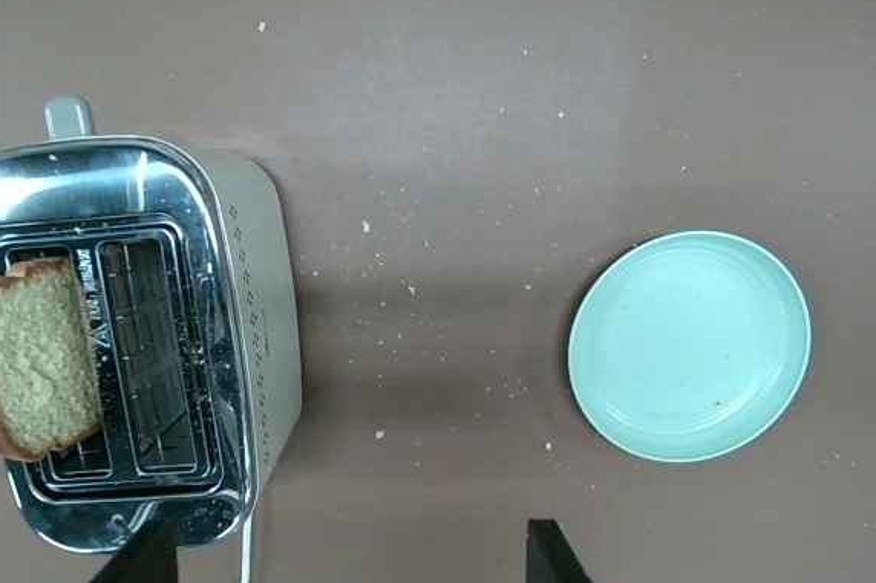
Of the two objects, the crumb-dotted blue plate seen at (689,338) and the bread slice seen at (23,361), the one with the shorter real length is the bread slice.
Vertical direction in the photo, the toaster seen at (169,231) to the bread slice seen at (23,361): down.
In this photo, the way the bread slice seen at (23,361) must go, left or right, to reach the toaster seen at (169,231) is right.
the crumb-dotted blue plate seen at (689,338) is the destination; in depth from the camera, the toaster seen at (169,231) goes farther
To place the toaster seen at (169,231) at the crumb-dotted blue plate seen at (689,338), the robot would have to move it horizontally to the right in the image.
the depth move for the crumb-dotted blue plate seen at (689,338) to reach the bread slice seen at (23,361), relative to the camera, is closer
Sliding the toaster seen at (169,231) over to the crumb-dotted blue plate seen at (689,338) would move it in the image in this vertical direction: down.
